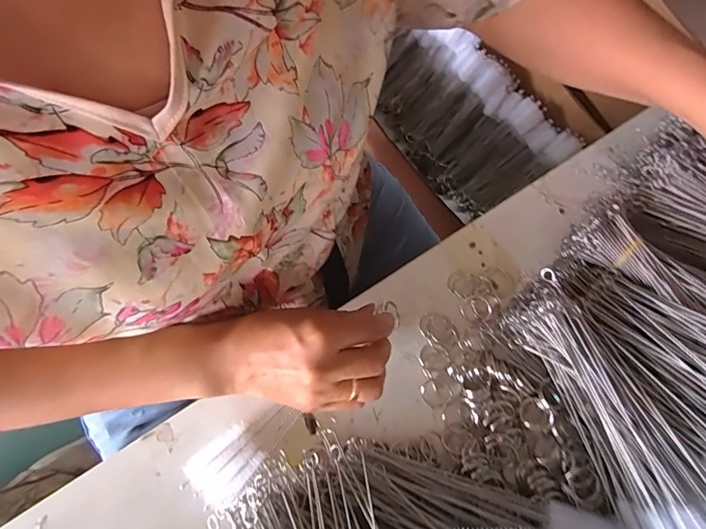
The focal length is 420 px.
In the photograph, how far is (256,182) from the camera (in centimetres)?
22.3

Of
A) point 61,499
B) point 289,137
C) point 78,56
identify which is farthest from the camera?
point 61,499

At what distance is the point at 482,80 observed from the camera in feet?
2.579

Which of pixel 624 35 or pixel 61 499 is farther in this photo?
pixel 61 499

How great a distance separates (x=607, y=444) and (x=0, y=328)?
0.376 m

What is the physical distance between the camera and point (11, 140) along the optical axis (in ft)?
0.504

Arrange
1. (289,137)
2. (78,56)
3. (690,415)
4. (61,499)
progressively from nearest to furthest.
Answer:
1. (78,56)
2. (289,137)
3. (690,415)
4. (61,499)

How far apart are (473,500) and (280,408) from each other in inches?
6.39

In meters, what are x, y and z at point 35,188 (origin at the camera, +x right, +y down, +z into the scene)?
(-0.122, -0.029, 0.166)

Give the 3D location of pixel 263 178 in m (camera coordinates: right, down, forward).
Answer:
(-0.047, -0.045, 0.223)

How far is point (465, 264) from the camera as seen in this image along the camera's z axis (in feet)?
1.227

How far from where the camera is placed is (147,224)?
0.665 ft

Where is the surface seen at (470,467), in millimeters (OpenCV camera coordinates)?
(90, 155, 315)

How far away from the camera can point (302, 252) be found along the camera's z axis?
321 millimetres

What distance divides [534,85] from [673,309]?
2.010 ft

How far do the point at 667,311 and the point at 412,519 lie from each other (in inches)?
9.65

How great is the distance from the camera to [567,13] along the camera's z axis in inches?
11.93

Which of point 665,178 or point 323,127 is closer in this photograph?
point 323,127

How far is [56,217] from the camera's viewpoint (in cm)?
17.6

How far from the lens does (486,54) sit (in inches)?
31.06

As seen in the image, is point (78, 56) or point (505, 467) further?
point (505, 467)

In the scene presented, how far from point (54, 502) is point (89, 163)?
0.304 m
